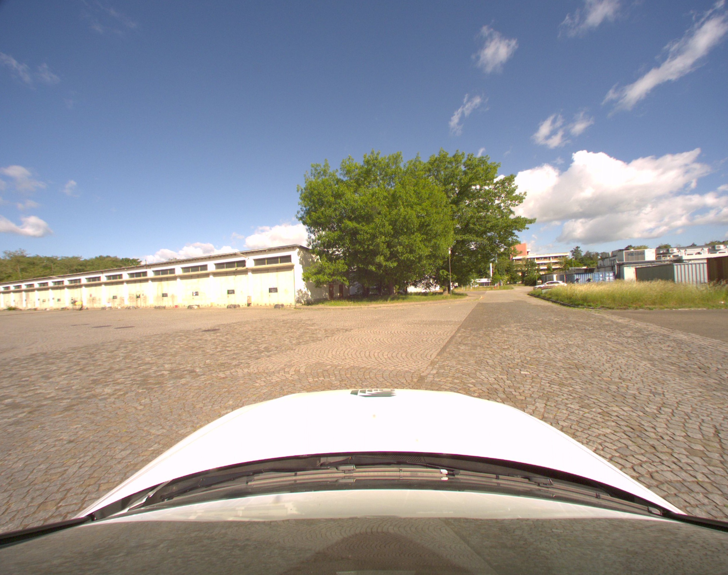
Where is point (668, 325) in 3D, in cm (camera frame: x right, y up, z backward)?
(946, -125, -862)

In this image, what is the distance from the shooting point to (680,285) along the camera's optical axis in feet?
46.0

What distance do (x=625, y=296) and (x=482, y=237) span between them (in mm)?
18518

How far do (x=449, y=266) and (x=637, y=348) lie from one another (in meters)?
29.2

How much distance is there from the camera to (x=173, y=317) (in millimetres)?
20086

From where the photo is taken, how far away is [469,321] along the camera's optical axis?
1110 cm

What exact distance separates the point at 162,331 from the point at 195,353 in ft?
22.4

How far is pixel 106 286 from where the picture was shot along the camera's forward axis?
40.2 m

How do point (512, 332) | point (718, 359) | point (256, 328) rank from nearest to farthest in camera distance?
point (718, 359)
point (512, 332)
point (256, 328)

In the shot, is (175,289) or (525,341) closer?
(525,341)

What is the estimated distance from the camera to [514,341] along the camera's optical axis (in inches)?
266

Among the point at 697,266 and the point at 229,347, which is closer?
the point at 229,347

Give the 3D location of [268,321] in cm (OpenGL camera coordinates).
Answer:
(-515, -181, -1401)

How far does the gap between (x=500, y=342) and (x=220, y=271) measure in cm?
2975

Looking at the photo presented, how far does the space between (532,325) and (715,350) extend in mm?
4061

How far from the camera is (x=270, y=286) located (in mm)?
26944

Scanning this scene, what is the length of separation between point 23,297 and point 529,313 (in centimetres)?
8457

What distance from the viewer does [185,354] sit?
22.7 feet

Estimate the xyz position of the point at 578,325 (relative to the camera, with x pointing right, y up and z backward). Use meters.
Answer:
(7.00, -1.31, -9.11)

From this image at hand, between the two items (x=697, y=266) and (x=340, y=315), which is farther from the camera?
(x=697, y=266)

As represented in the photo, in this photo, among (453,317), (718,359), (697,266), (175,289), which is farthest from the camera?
(175,289)

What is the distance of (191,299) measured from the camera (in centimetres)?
3193

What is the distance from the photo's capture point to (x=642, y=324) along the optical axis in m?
9.08
